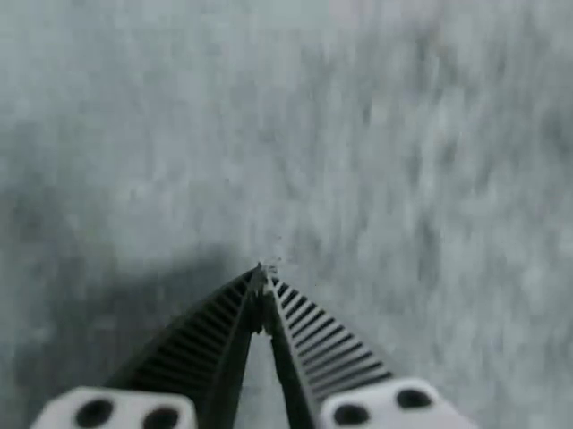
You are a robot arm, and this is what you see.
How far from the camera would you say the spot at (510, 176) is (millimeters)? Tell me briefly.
In camera coordinates, the spot at (510, 176) has a depth of 156 millimeters.
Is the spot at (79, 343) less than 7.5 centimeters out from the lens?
nope
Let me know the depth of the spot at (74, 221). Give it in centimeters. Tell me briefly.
The spot at (74, 221) sits 16.7 centimeters from the camera.
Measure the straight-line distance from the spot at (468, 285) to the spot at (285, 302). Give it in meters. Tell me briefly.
Straight-line distance, the spot at (468, 285) to the spot at (285, 302): 0.072 meters.
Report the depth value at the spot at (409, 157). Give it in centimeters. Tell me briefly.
Measured from the camera, the spot at (409, 157) is 16.3 centimeters away.
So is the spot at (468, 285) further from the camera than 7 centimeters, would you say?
yep
